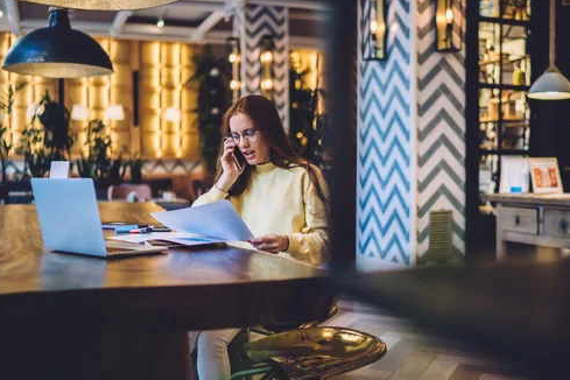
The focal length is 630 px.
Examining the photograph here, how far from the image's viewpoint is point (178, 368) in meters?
1.23

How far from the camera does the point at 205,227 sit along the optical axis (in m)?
1.57

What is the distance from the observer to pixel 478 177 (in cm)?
513

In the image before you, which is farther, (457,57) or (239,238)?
(457,57)

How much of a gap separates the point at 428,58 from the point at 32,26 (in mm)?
7107

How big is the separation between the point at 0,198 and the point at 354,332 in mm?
4367

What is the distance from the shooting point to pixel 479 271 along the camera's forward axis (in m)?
0.34

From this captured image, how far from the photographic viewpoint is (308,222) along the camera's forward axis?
2065 millimetres

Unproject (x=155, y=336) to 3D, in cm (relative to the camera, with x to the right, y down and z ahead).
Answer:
(-25, 28, 119)

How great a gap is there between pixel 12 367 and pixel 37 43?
179 centimetres

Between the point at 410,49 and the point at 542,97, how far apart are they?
1.31 m

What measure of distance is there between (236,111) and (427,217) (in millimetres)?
3302

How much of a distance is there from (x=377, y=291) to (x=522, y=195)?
3.91 m

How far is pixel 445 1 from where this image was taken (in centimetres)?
480

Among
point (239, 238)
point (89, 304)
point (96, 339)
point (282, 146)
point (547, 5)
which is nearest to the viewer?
point (89, 304)

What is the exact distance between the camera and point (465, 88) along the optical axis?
5.10m

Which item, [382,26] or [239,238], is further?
[382,26]

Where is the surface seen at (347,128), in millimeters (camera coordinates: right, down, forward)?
(39, -38, 389)

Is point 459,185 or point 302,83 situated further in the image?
point 302,83

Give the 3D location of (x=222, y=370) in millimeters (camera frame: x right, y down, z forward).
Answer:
(-192, 549, 1906)

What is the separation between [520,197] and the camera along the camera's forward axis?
155 inches

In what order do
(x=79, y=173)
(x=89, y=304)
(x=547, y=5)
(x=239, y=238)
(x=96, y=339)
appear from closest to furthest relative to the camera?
1. (x=89, y=304)
2. (x=96, y=339)
3. (x=239, y=238)
4. (x=547, y=5)
5. (x=79, y=173)

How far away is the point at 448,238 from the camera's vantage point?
510 centimetres
